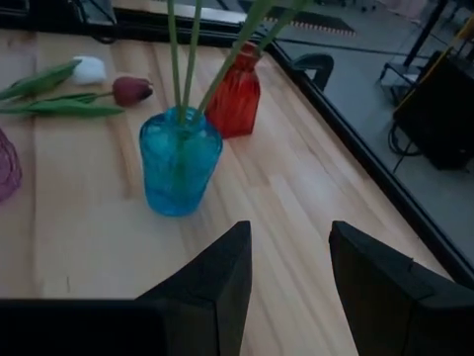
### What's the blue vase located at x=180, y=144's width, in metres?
0.060

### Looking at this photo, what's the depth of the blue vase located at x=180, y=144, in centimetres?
25.3

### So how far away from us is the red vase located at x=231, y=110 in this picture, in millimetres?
384

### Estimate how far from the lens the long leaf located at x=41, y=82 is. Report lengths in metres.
0.358

